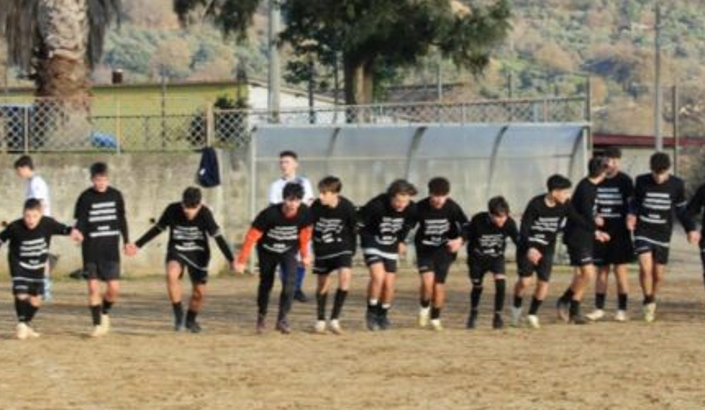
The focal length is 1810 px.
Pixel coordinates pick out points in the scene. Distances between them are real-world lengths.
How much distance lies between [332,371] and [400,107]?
1504cm

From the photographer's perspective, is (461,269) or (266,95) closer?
(461,269)

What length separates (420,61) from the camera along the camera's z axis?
38343mm

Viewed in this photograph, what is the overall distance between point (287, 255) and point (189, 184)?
1082cm

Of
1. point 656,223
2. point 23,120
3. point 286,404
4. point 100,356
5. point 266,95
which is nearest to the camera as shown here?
point 286,404

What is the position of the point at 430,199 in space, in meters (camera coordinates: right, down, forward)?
(0.83, -0.06, 19.19)

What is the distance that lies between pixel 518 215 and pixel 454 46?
725 centimetres

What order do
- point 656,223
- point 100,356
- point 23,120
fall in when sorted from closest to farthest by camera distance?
point 100,356
point 656,223
point 23,120

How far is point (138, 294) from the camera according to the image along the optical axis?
83.7 ft

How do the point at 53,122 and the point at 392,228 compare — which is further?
the point at 53,122

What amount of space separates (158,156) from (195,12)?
10125 mm

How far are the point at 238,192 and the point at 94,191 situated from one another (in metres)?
10.8

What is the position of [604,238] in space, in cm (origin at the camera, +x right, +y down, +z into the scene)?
(276, 37, 1989)

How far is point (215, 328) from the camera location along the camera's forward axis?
65.5ft

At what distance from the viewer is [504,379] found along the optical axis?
14509 mm

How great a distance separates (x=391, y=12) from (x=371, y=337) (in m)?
17.7

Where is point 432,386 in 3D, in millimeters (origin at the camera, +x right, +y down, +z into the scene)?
(619, 1411, 14117)

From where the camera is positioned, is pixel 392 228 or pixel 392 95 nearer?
pixel 392 228

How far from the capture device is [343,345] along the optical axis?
57.9 ft

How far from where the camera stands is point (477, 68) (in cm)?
3722

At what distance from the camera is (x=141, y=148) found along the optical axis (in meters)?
30.1

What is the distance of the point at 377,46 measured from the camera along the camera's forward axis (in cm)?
3724

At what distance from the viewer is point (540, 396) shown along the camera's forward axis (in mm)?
13455
